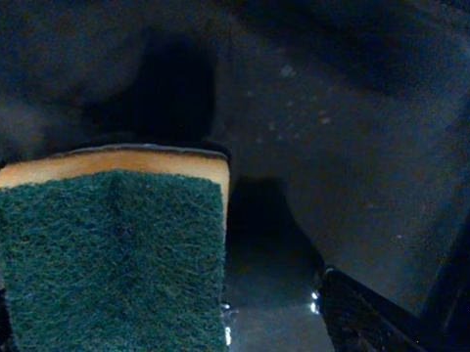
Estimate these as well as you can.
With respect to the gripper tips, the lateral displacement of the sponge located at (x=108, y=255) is 1.8 cm left.
